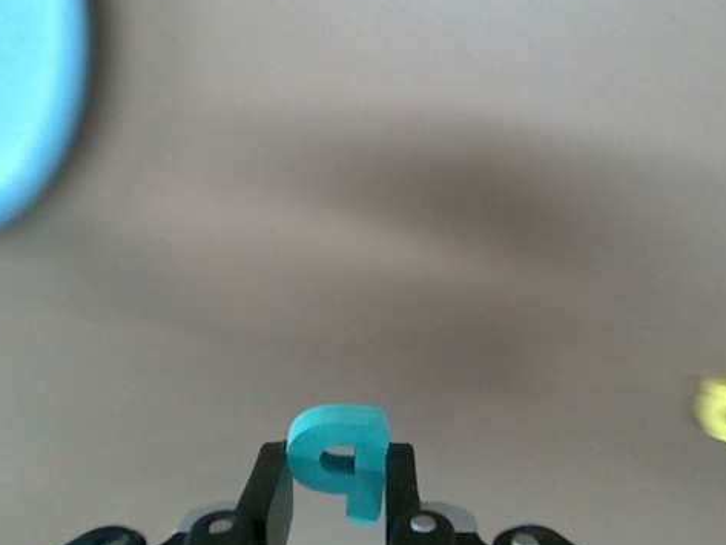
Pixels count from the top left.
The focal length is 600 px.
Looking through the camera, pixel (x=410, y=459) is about 15.0 centimeters away.
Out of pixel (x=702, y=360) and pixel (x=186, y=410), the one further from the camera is pixel (x=186, y=410).
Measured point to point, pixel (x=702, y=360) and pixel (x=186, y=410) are 22.3 centimeters apart.
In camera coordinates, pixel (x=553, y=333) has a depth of 23.8 centimeters.
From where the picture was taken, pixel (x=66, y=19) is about 21.3 centimeters away.
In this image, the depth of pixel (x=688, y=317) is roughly 22.7 centimeters.
